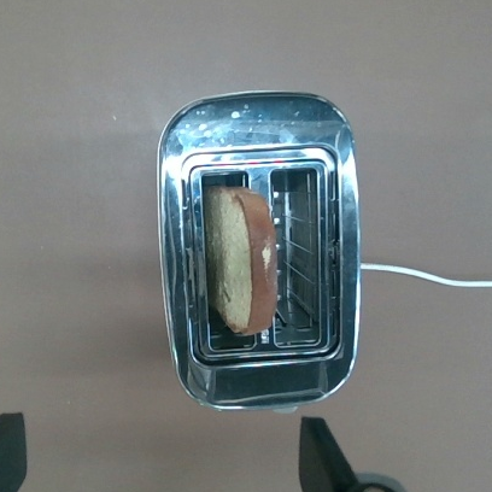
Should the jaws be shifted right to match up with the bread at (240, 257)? Yes
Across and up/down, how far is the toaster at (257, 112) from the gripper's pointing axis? 5.6cm right / 14.5cm up
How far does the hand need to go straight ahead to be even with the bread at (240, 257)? 17.1cm
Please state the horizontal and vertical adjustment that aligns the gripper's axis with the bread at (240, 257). 4.2cm right / 4.0cm up
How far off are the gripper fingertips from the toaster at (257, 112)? 25.2cm
